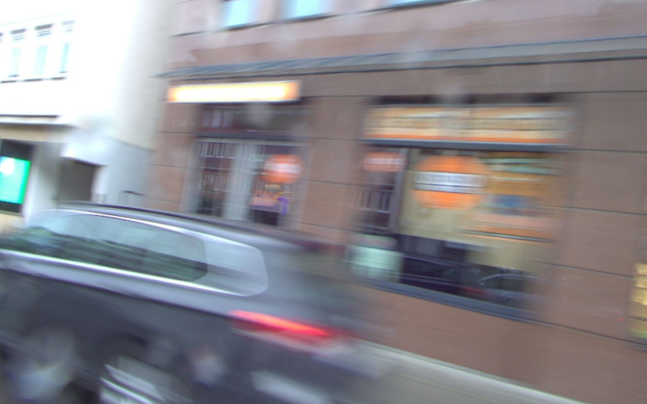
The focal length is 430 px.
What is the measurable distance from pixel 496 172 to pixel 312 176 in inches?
104

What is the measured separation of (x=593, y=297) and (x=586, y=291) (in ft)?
0.30

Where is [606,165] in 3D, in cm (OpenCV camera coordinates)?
(318, -39, 510)

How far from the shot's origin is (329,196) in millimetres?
6669

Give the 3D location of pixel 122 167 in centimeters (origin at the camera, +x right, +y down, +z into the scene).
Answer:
(-540, -88, 1142)

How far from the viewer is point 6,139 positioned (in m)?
11.7

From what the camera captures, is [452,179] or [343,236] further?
[343,236]

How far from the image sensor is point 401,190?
15.3m

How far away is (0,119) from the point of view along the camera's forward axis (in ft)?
38.0

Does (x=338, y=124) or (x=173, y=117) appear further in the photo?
(x=173, y=117)

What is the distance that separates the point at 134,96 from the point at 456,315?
991 centimetres

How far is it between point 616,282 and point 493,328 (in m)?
1.40

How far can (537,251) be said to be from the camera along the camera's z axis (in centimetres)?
658

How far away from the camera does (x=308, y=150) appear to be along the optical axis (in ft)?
22.9

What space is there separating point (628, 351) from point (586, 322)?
453 millimetres

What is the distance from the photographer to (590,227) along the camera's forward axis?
16.7 ft

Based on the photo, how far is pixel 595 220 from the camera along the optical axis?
16.7ft

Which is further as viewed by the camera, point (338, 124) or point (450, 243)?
point (338, 124)

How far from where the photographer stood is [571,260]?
5.14 m

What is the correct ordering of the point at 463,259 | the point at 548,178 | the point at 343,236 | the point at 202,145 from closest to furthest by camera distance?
the point at 548,178, the point at 463,259, the point at 343,236, the point at 202,145

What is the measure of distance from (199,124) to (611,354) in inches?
286

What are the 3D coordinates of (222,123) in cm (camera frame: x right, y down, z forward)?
(-231, -173, 988)

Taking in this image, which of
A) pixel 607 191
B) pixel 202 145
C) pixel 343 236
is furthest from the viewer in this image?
pixel 202 145
